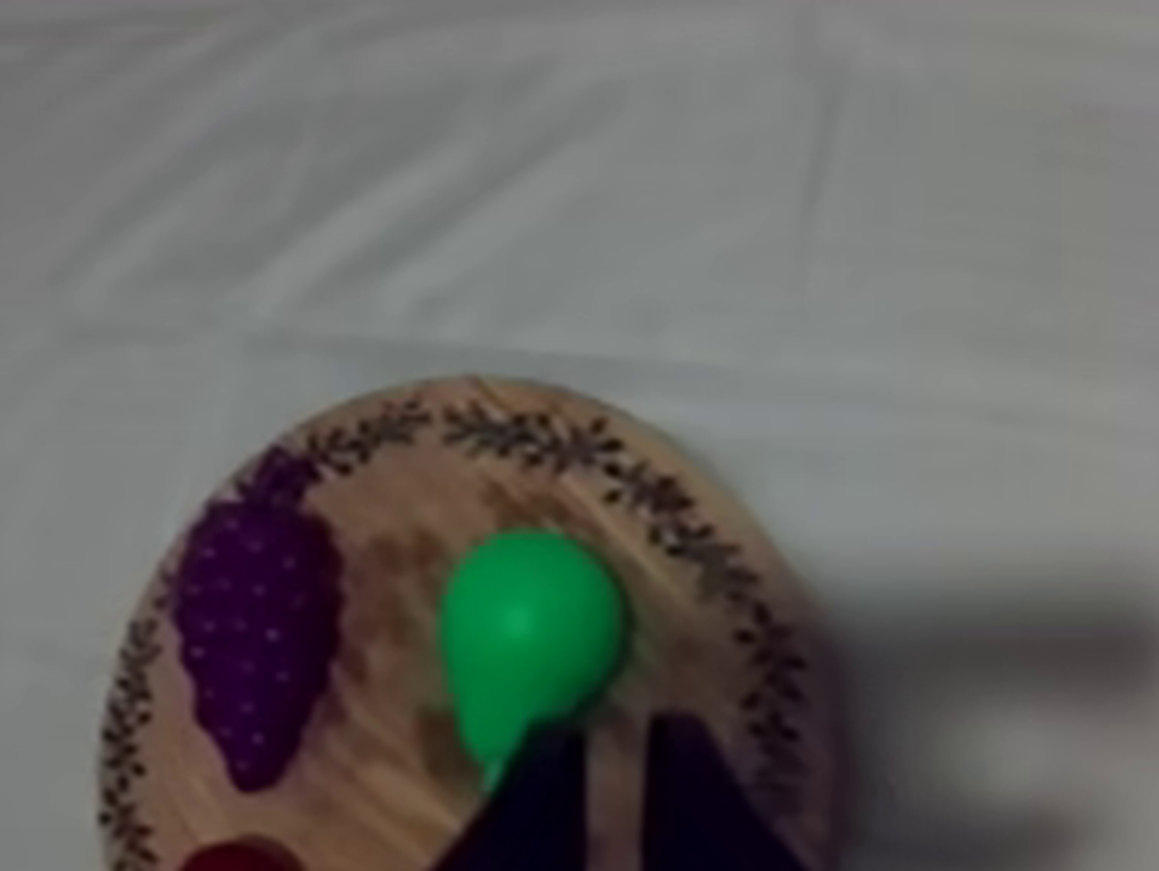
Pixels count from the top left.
1. Tell me the distance from the viewpoint to the pear at pixel (528, 630). Measure in inches. Roughly is fine.
~15 inches
2. Any idea how wide the pear at pixel (528, 630) is? Measure in inches. Roughly is fine.
~3 inches
